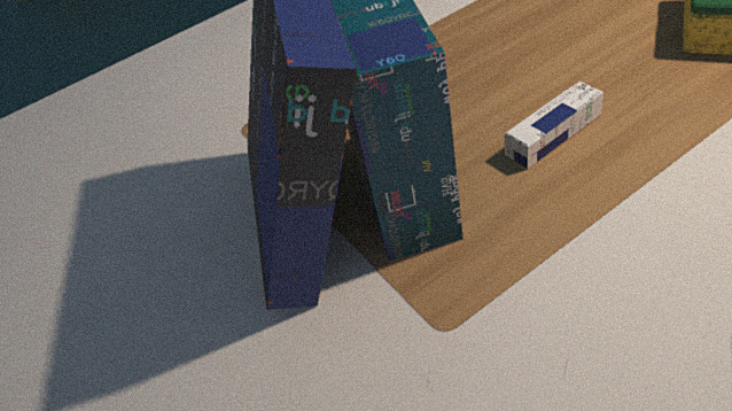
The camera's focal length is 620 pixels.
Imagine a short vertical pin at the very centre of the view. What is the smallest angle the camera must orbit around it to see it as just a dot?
45 deg
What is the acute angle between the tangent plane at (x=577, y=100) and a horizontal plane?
1 deg
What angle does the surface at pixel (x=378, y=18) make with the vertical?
90 deg
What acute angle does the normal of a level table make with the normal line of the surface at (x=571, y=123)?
89 deg
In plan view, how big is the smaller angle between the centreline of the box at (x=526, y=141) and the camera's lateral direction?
38 deg
